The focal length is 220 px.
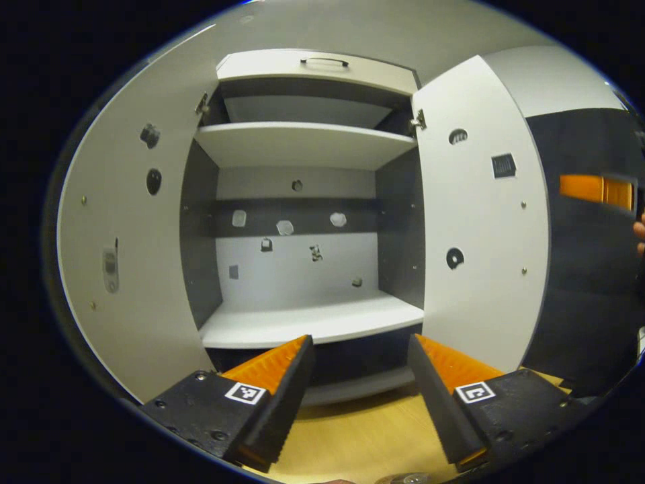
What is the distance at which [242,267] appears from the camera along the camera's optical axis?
593mm

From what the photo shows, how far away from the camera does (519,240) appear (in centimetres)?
18.7

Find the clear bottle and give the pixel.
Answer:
[405, 478]

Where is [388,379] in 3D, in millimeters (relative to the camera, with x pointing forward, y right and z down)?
(368, 130, 347)

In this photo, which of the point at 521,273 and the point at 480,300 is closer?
the point at 521,273

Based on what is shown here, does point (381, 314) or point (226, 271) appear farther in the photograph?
point (226, 271)

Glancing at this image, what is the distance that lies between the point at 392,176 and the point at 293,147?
27.4 cm

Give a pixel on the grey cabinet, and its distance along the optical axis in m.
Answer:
(308, 316), 0.478 m

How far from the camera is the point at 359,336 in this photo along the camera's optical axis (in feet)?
1.157

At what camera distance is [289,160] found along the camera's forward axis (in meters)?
0.543

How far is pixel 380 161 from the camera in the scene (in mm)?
549

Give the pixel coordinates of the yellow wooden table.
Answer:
[361, 437]

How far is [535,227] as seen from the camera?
0.161 meters

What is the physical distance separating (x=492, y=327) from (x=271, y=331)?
0.399 meters

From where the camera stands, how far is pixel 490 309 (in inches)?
8.92

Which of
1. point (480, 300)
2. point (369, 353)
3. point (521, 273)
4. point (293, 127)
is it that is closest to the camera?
point (521, 273)

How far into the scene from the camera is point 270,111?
0.493 meters

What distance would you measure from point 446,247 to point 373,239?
0.334m

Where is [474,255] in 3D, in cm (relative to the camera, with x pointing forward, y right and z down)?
(26.6, 22.9, 2.2)

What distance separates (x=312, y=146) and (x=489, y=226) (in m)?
0.407
